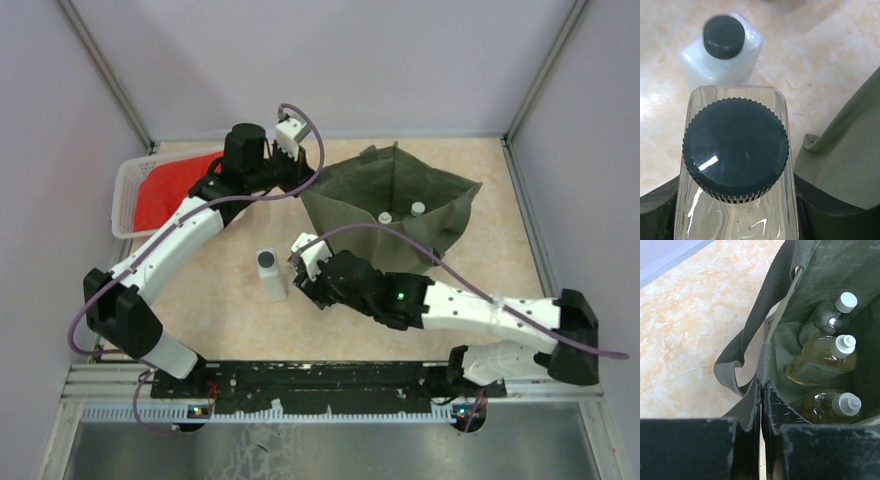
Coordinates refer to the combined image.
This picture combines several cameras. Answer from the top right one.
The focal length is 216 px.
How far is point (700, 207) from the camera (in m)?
0.077
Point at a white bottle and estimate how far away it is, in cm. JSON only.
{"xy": [722, 55], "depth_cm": 18.1}
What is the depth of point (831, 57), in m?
0.398
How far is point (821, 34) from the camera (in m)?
0.405
